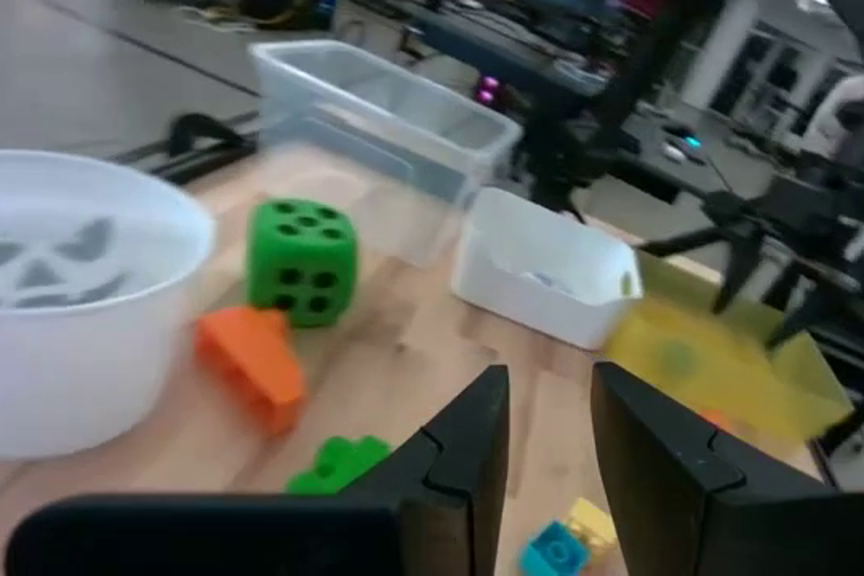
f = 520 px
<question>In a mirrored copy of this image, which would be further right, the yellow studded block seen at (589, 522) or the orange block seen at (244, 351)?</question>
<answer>the orange block</answer>
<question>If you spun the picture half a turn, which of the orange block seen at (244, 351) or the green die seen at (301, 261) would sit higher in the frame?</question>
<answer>the orange block</answer>
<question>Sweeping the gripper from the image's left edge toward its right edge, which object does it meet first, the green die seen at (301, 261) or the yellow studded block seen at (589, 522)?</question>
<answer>the green die</answer>
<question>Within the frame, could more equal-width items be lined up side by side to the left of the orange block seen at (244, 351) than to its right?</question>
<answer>no</answer>
